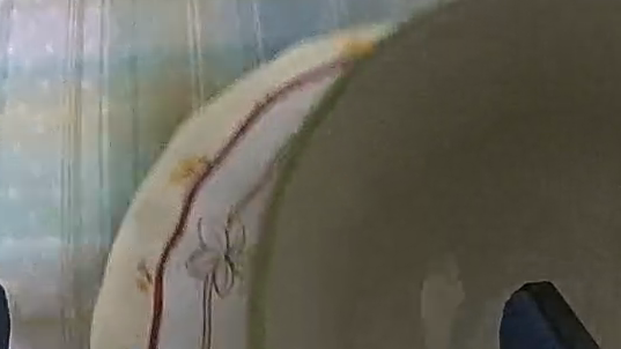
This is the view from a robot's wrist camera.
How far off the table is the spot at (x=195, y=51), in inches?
0.0
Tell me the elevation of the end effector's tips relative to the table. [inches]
3.8
